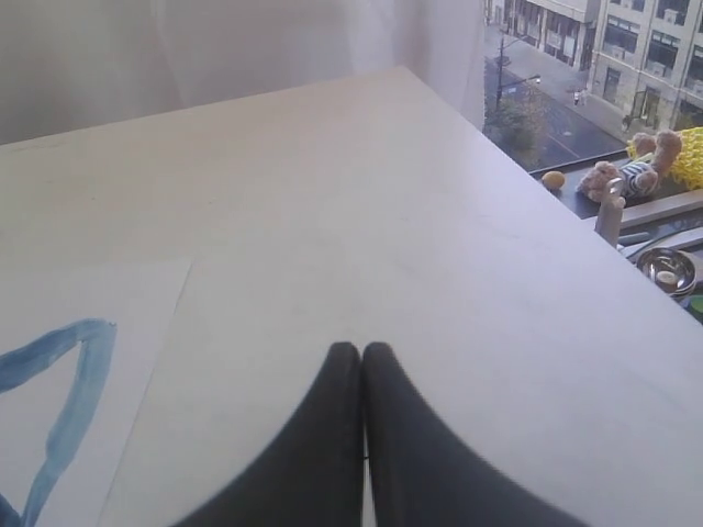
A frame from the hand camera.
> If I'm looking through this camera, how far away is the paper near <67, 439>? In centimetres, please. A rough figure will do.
31 cm
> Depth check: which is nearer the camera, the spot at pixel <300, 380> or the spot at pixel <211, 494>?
the spot at pixel <211, 494>
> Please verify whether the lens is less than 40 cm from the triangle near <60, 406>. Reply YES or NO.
YES
